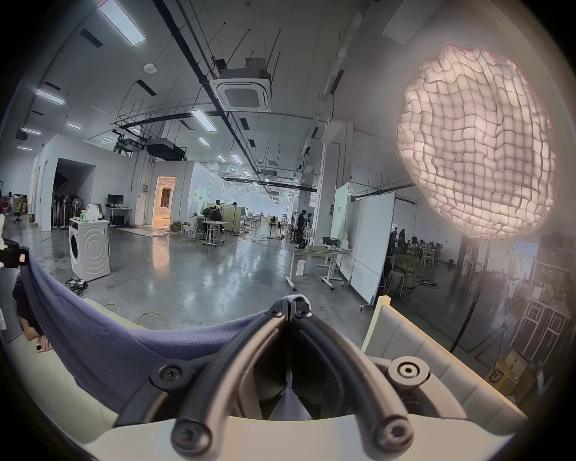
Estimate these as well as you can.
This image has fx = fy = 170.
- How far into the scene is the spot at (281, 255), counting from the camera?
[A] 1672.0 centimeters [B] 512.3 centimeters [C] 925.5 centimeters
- B
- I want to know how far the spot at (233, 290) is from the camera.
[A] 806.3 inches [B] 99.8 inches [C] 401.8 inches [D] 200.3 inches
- B
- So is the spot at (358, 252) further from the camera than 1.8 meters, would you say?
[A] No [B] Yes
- B
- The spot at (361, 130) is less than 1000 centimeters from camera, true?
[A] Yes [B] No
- A
